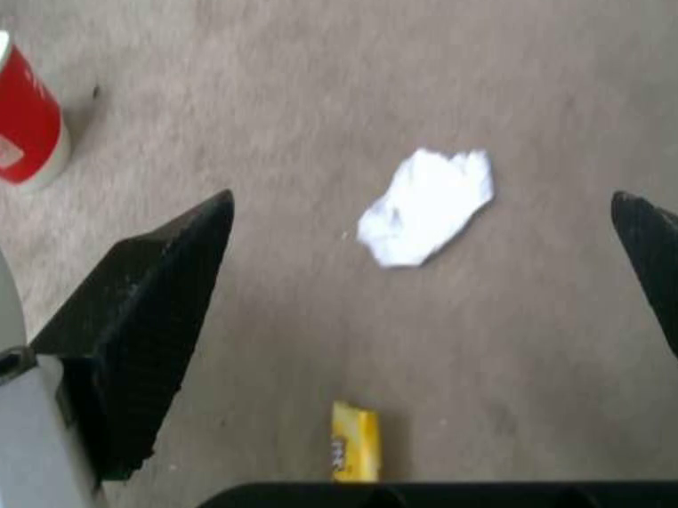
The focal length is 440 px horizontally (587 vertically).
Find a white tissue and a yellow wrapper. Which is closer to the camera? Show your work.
White tissue: at (436, 192), depth ~ 37.3 cm
Yellow wrapper: at (356, 448), depth ~ 31.2 cm
Depths: 31.2 < 37.3
Closer: yellow wrapper
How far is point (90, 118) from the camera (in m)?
0.520
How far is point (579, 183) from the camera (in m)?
0.352
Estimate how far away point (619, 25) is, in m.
0.392
